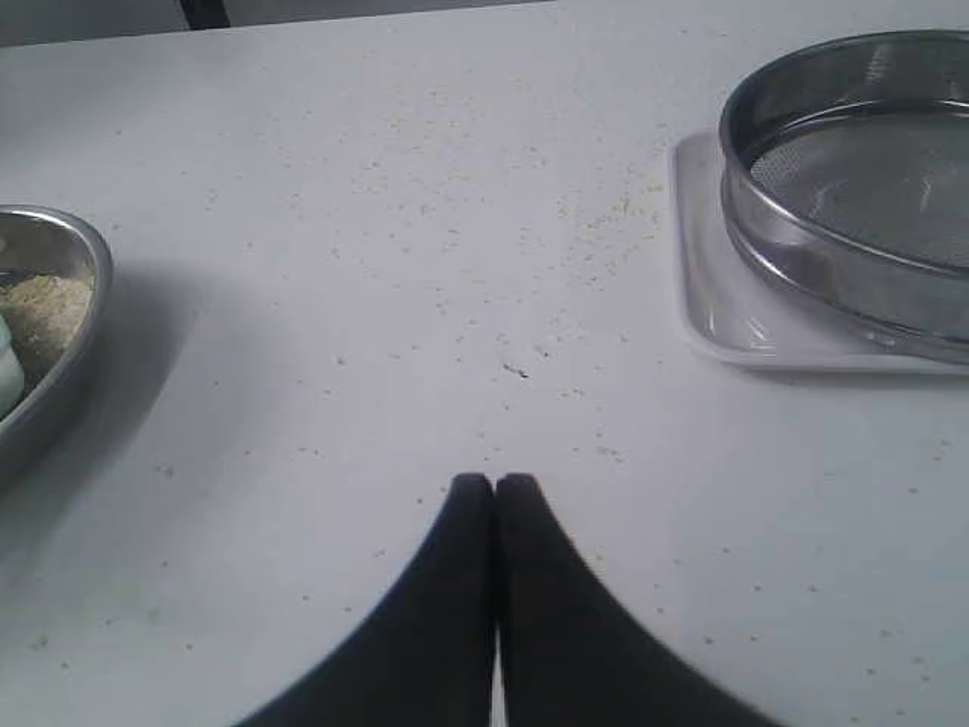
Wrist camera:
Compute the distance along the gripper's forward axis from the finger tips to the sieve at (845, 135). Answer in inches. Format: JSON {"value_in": 12.6}
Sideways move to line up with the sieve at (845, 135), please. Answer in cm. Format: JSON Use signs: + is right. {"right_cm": 19.7}
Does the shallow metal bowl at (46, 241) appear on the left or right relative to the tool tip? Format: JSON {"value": "left"}
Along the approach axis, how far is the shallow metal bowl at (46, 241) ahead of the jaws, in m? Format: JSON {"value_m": 0.284}
